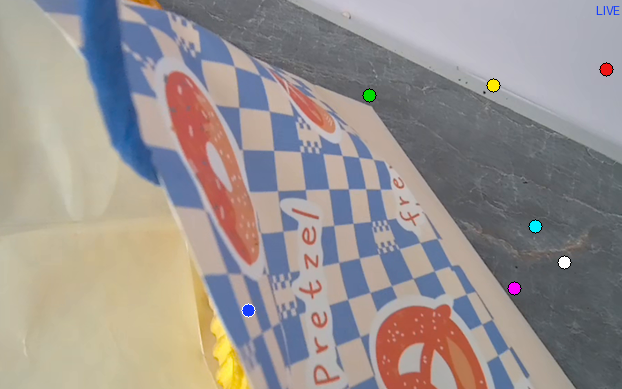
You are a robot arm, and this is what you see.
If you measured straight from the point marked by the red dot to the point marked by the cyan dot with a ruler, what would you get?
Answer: 17.0 cm
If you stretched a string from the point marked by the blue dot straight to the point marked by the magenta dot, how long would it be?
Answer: 37.1 cm
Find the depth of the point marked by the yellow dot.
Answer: 52.6 cm
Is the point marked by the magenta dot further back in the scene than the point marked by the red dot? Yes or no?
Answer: no
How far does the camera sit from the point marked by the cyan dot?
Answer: 44.3 cm
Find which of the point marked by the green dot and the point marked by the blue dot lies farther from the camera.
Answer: the point marked by the green dot
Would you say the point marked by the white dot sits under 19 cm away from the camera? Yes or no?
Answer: no
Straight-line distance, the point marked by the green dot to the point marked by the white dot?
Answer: 23.5 cm
